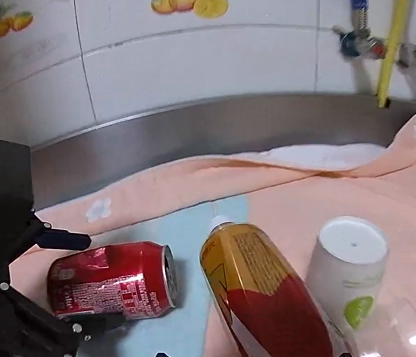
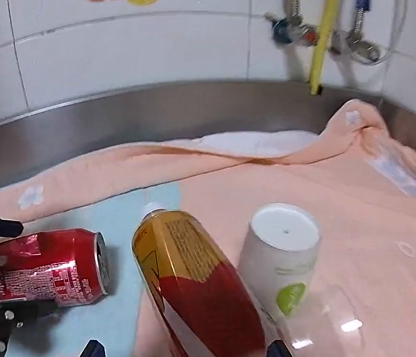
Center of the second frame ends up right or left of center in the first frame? Right.
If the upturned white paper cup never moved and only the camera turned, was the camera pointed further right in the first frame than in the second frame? No.
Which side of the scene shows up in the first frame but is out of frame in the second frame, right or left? Left.
